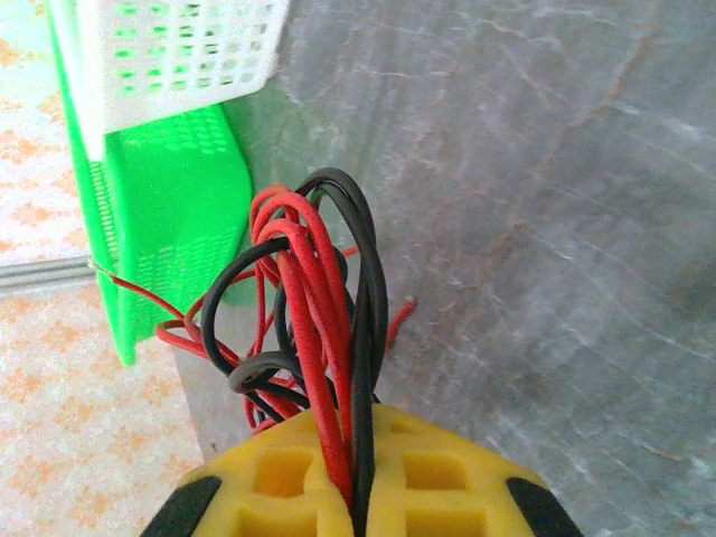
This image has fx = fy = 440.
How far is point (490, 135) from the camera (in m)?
0.149
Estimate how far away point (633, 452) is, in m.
0.126
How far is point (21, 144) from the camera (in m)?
0.573
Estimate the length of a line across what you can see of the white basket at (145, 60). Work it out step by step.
Actual size ~ 11.8 cm
Edge pixels: (68, 80), (265, 80)
Size in pixels = 265 - 68 = 197 px
